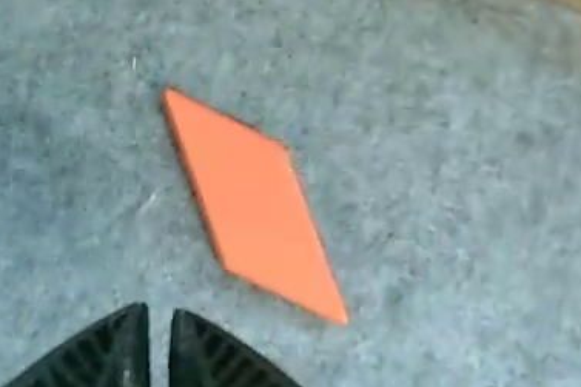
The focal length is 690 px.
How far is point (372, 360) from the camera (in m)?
0.18
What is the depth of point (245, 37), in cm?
19.2
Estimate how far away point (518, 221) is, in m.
0.20
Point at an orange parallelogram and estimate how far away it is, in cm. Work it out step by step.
Location: (255, 204)
Endpoints: (205, 224), (301, 189)
Apparent size = sqrt((301 - 205)**2 + (224 - 189)**2) = 102 px
Physical size ~ 2.7 cm
Distance from the camera = focal length * physical size / apparent size = 690 * 2.7 / 102 = 18.3 cm
